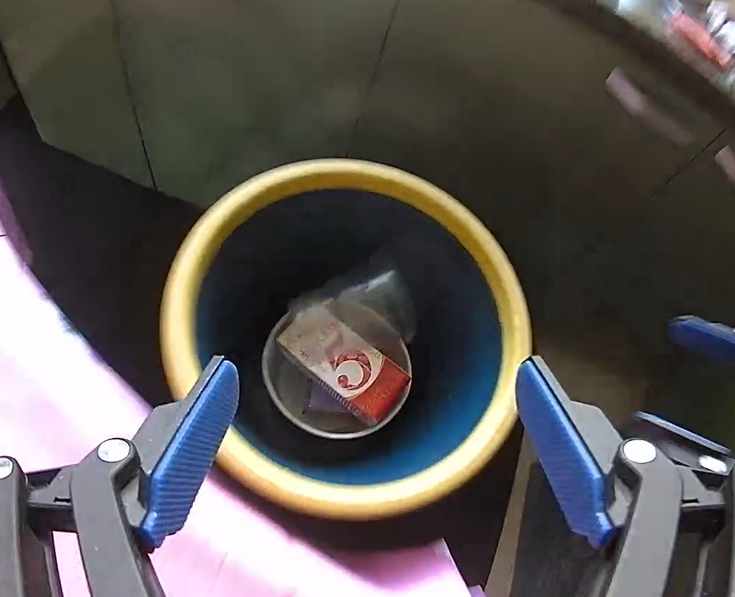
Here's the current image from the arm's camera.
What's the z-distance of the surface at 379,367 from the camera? 378 mm
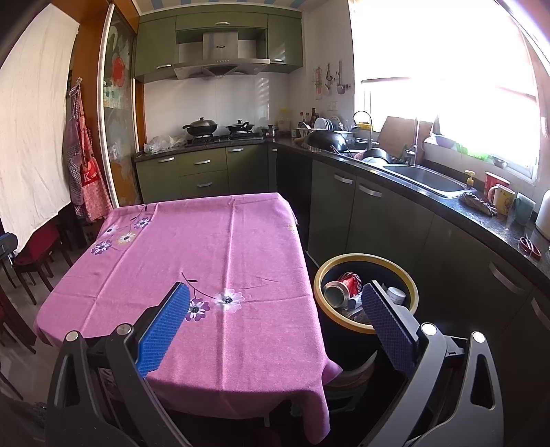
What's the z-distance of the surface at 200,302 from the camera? 316 mm
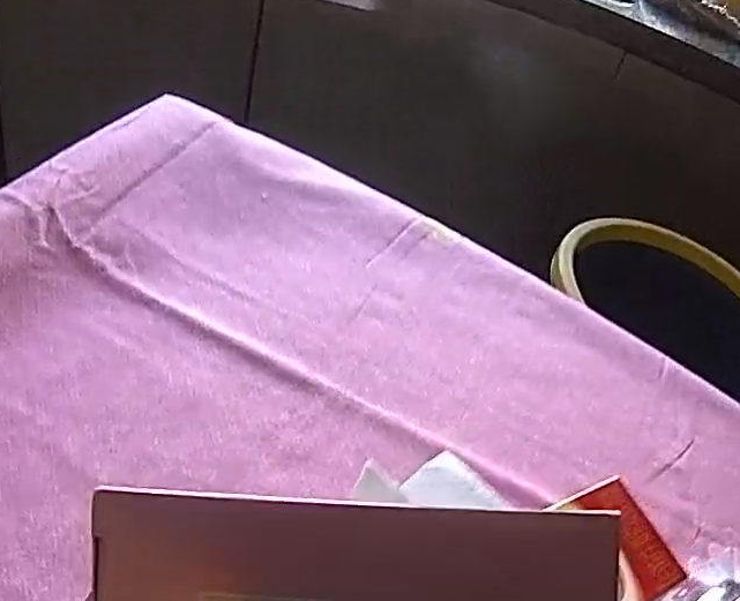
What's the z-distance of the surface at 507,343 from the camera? 365 mm
